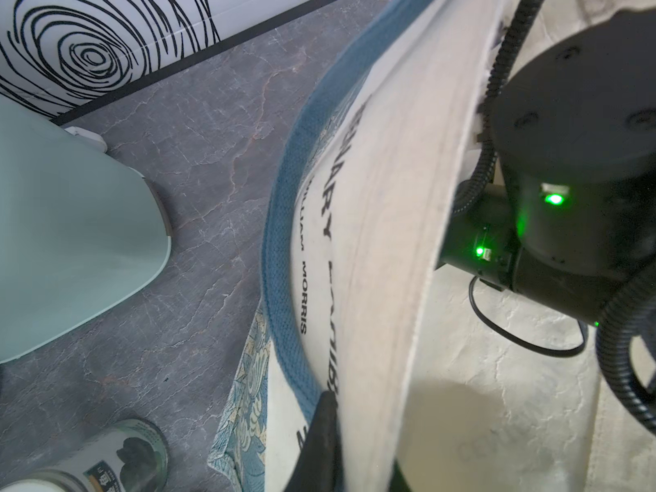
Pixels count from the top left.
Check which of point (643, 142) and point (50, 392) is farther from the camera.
point (50, 392)

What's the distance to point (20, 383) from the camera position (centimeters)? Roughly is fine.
about 31 cm

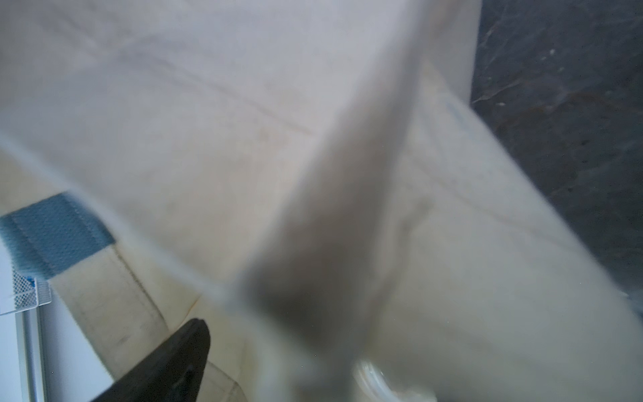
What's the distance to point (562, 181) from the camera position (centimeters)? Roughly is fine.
about 12 cm

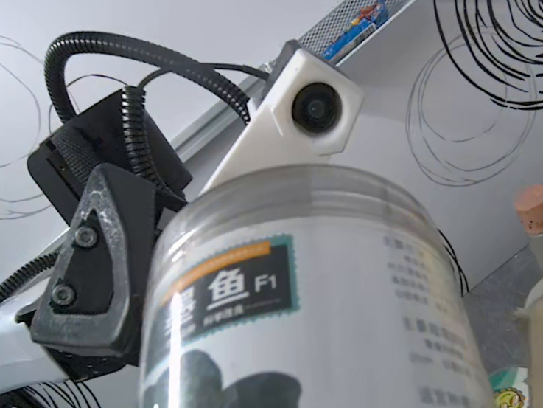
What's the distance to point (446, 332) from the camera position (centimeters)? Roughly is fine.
about 9 cm

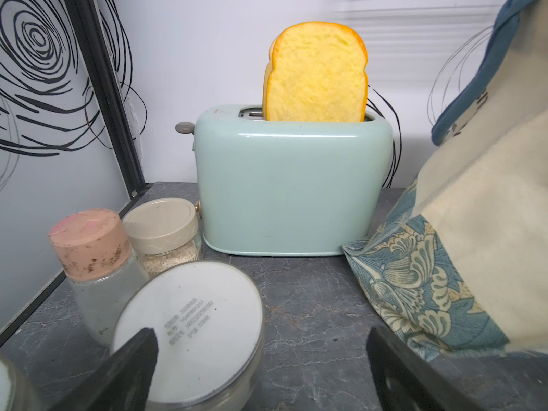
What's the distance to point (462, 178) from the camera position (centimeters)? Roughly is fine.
about 18 cm

